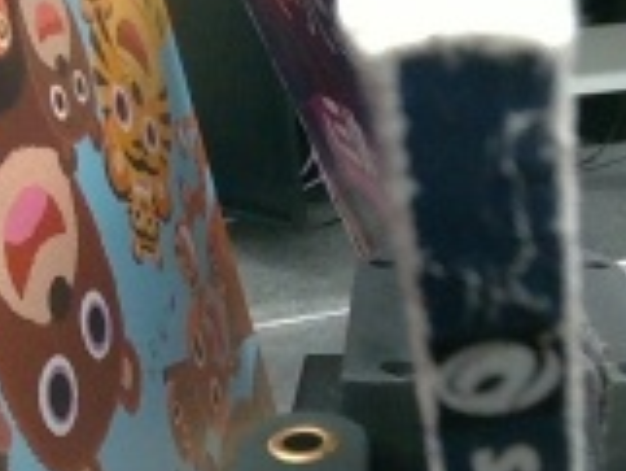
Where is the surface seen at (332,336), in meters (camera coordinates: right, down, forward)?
(0.006, 0.030, 0.250)

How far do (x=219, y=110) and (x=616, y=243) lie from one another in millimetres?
845

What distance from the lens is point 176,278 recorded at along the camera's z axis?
0.184 meters

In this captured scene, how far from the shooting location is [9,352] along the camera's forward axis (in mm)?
112

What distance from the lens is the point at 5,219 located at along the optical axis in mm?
117

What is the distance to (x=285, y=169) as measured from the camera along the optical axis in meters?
1.639

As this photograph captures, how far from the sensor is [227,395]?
0.209m

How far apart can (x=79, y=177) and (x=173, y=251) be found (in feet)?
0.150

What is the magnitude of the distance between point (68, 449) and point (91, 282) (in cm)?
2.8

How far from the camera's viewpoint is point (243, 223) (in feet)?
6.515

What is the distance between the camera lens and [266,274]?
1.788m

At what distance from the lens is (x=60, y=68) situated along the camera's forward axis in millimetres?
140

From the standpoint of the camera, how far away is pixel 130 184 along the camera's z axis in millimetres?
164

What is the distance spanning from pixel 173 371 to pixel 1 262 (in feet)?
0.213

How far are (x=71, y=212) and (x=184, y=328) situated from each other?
2.17 inches

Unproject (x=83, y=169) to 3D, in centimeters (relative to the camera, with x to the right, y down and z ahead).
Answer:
(-3.7, -1.1, 14.4)

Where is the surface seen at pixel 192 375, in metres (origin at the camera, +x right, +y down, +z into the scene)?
(-0.025, 0.030, 0.184)
